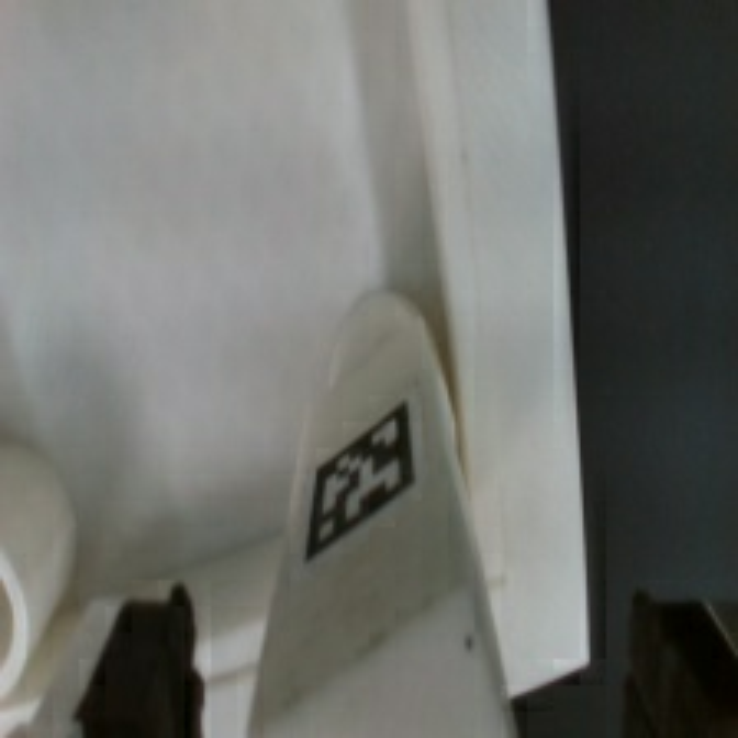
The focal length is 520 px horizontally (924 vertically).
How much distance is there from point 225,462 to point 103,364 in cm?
3.9

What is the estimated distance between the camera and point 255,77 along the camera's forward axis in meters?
0.14

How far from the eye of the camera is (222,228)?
5.84 inches

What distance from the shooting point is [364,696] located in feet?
0.21

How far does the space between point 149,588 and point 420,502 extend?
11.9 cm

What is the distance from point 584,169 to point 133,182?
0.415 ft

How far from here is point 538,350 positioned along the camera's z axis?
126 millimetres

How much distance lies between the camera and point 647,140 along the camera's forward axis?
146 mm

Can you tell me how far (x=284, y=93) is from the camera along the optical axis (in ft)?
0.47

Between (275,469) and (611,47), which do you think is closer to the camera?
(611,47)

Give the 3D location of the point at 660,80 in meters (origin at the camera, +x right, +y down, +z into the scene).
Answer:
(0.078, -0.044, 0.143)

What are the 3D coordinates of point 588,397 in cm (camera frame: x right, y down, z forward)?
(6.5, 0.6, 15.9)

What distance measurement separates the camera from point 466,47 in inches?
4.47

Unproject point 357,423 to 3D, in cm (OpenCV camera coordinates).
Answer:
(-0.4, 0.7, 10.9)

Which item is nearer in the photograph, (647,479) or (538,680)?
(538,680)

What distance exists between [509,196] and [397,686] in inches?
2.97

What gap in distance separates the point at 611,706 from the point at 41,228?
199mm

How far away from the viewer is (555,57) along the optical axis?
0.464 ft

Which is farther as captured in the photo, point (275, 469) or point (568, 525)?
point (275, 469)

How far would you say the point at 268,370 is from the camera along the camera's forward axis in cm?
15.6

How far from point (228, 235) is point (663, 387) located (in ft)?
0.43
